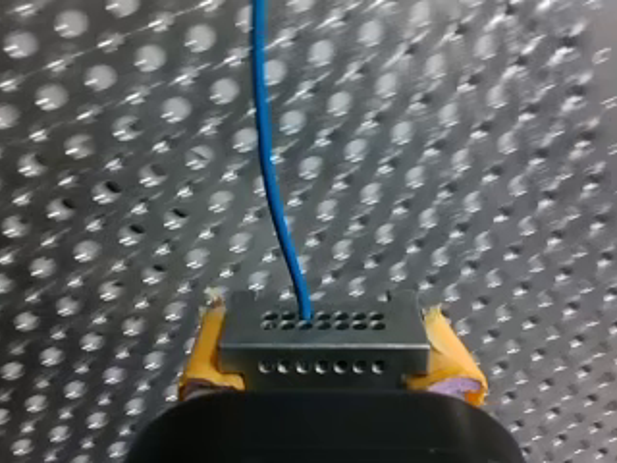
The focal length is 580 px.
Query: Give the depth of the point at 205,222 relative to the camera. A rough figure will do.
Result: About 24 cm
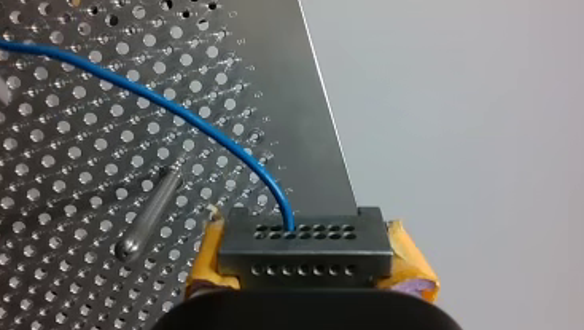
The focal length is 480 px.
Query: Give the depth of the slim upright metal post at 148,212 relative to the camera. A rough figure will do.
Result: About 26 cm
